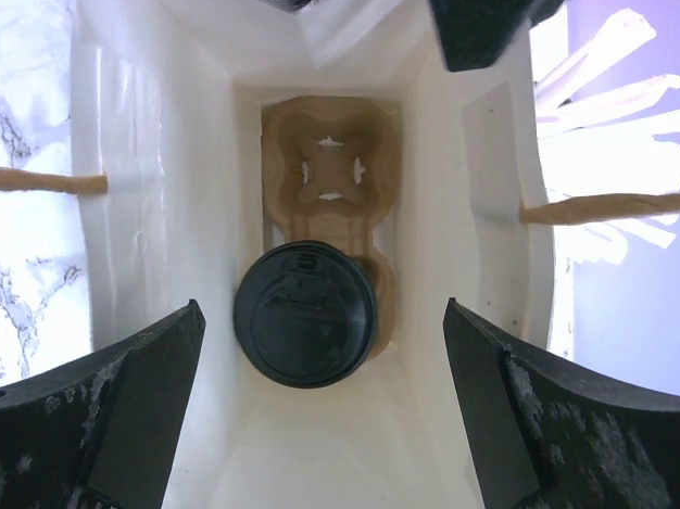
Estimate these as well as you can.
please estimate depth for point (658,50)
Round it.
0.47 meters, roughly.
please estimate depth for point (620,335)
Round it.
0.56 meters, roughly.
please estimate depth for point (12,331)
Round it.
0.30 meters, roughly.
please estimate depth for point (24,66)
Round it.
0.29 meters, roughly.
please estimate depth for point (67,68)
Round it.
0.30 meters, roughly.
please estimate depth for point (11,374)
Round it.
0.30 meters, roughly.
